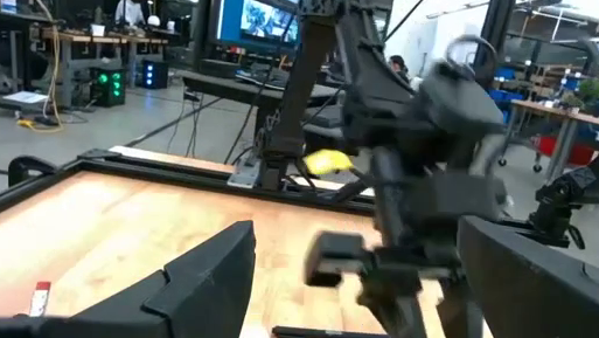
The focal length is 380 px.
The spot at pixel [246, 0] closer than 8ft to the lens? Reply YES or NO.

YES

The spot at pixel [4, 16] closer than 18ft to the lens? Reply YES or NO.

YES

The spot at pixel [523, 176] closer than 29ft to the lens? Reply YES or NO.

YES

